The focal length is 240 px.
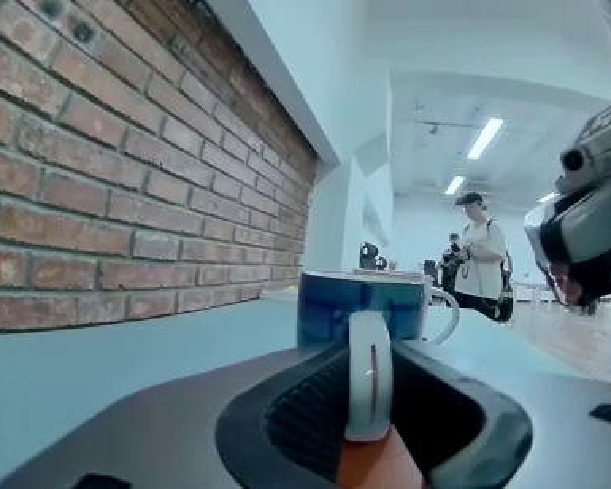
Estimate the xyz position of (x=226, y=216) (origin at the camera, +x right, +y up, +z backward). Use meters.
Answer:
(-0.218, 0.074, -0.661)

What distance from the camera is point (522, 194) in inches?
136.15

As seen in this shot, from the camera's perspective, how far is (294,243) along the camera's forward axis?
107.3 cm

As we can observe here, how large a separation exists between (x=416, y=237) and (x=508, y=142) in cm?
230.2

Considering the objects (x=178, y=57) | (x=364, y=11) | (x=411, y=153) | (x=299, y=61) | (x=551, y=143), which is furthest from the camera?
(x=411, y=153)

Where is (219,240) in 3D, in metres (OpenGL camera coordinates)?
(-0.229, 0.009, -0.648)

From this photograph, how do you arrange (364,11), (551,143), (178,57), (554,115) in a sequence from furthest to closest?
(551,143) → (554,115) → (364,11) → (178,57)

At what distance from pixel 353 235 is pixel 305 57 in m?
0.879

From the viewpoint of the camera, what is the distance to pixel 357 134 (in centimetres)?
113.9

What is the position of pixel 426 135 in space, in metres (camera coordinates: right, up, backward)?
(1.776, 1.664, -3.088)

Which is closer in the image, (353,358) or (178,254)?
(353,358)

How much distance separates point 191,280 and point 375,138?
104.6 cm

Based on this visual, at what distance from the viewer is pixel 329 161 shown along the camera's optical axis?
1153 millimetres

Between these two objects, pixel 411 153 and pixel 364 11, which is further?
pixel 411 153

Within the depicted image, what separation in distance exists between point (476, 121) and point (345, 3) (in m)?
2.654

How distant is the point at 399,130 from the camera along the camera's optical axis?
10.364 feet

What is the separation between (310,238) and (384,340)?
1084 mm

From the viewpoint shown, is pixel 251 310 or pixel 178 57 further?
pixel 251 310

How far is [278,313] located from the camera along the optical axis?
67.1 centimetres

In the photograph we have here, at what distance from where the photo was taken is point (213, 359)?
0.365 meters

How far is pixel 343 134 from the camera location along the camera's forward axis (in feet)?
3.663

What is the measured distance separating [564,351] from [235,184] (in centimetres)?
338.9

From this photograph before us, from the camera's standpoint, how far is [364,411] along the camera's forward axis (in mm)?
90
